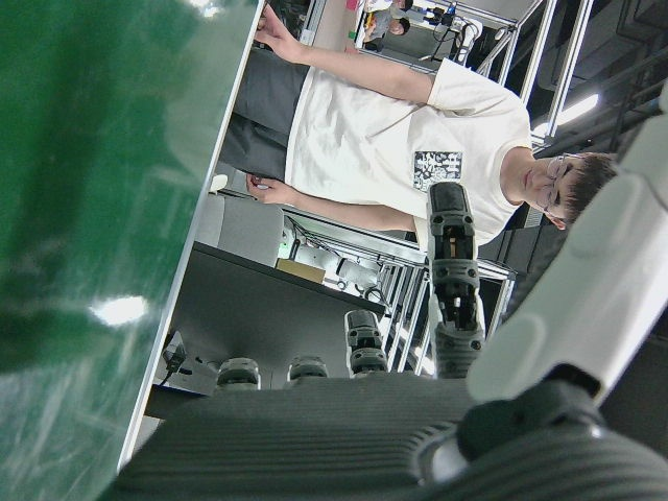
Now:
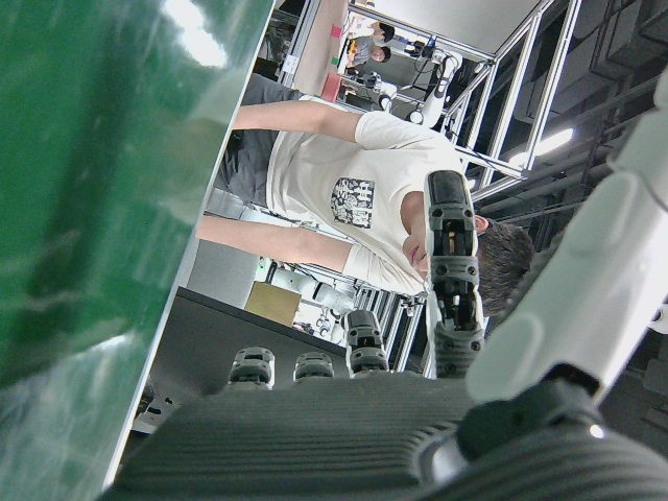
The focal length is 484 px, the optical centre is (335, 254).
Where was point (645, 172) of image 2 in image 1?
moved
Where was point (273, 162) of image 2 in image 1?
[292, 136]
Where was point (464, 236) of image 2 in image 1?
moved
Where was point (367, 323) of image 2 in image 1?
moved
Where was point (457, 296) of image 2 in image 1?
moved
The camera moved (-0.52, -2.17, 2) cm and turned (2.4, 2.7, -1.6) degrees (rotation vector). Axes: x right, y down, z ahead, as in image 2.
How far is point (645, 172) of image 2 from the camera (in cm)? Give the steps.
Same point in image 1: it moved, so can't triangulate
Depth ~ 8.0 cm
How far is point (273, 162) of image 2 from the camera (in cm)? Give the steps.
Same point in image 1: (292, 136)
Lens distortion: small
Without the rotation = (292, 136) rotated by (-2.4, -2.7, 1.6) degrees = (272, 155)
Shift in y = 155 - 162 = -7 px, too small to triangulate
Depth ~ 136.0 cm
